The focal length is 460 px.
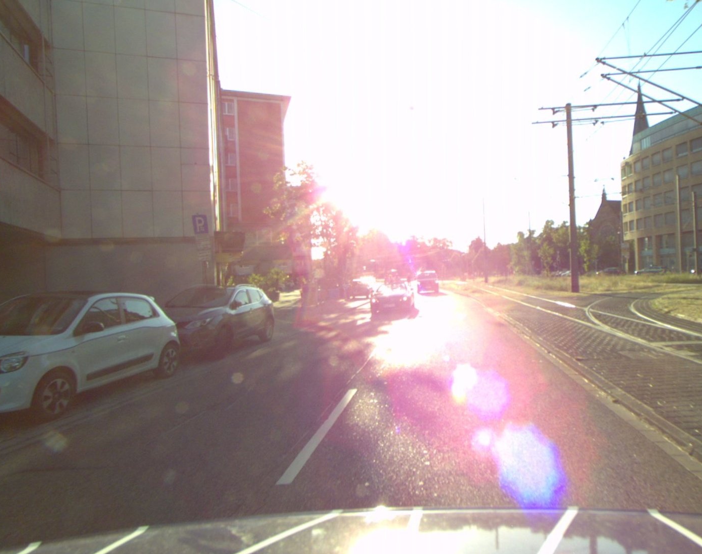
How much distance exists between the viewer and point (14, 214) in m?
16.5

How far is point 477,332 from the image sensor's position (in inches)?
478

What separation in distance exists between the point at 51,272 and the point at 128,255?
2778mm

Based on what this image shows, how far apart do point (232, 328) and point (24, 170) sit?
14.8 metres

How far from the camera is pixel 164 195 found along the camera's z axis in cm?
2124

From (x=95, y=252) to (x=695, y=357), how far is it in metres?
21.2

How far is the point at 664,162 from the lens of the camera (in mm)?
69005

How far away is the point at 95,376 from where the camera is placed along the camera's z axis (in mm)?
6928

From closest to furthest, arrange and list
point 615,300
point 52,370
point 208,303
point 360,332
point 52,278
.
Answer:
point 52,370 < point 208,303 < point 360,332 < point 615,300 < point 52,278

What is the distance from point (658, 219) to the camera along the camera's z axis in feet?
233

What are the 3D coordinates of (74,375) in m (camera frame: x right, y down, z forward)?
(-3.49, 1.28, 6.58)

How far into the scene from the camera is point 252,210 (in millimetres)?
53265

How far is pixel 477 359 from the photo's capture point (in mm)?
8500

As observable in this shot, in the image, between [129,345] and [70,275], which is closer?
[129,345]

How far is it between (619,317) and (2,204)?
750 inches

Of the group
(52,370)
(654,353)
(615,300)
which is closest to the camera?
(52,370)

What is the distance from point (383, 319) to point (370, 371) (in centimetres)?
995

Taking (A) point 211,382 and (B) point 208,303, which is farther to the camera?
(B) point 208,303

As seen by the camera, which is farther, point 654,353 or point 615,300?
point 615,300

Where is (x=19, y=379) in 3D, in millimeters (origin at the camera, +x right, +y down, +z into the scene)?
(-3695, 1178, 5898)

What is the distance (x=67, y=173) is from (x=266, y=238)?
3362cm

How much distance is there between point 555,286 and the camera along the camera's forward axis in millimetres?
30521

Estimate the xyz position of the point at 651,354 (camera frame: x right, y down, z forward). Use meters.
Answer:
(5.39, 1.39, 7.43)
